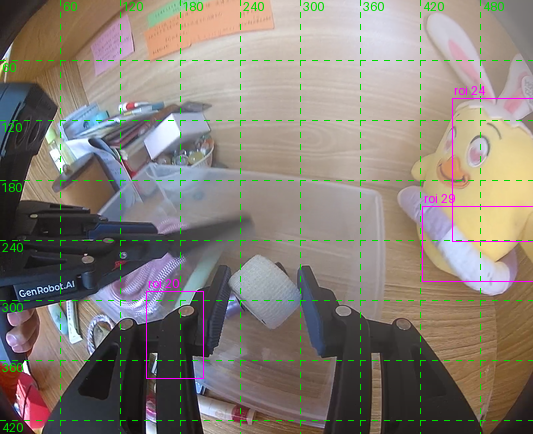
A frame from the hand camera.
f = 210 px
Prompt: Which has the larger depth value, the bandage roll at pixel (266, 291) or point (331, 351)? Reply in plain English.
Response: As for the bandage roll at pixel (266, 291) and point (331, 351), the farther away is the bandage roll at pixel (266, 291).

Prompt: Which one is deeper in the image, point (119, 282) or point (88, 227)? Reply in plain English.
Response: Between point (88, 227) and point (119, 282), the one lying at greater depth is point (119, 282).

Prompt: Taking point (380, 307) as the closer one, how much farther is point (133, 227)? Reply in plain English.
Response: Relative to the camera, point (133, 227) is deeper than point (380, 307) by 4.9 cm.

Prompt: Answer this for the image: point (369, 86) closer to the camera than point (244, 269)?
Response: no

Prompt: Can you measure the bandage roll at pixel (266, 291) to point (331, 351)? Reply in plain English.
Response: Straight-line distance, the bandage roll at pixel (266, 291) to point (331, 351): 4.5 cm.

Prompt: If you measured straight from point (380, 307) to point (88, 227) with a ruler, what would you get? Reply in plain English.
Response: Point (88, 227) lies at a distance from point (380, 307) of about 19.6 cm.

